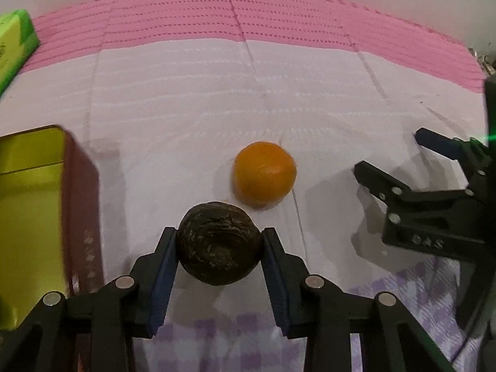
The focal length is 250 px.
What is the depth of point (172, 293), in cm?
13.9
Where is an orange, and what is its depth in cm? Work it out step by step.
Pixel: (265, 174)
Opposite edges: (239, 152), (284, 197)
Size in pixels = √((284 - 239)² + (197 - 152)²) = 64 px
True size ≈ 4.0 cm
Depth = focal length · true size / size in pixels = 250 · 4.0 / 64 = 15.6 cm
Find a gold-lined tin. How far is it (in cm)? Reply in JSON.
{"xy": [81, 187], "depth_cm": 13.3}
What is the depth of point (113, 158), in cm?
17.5
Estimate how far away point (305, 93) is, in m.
0.215
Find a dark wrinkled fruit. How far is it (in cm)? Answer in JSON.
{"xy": [220, 249], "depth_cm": 10.5}
